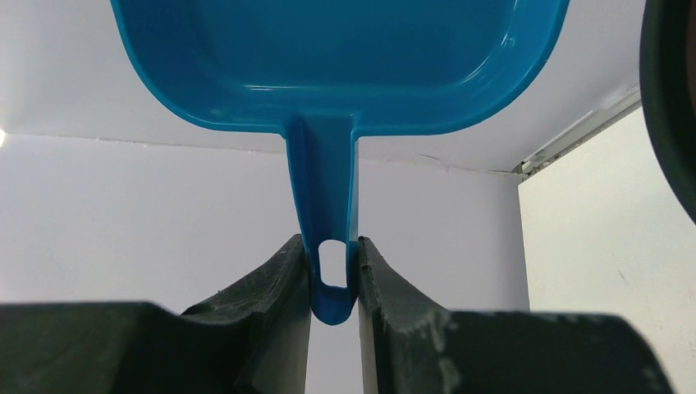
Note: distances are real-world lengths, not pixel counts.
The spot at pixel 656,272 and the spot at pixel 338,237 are 0.426m apart.
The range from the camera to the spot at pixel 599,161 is 0.470m.
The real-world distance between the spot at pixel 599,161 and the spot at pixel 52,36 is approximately 0.710m.
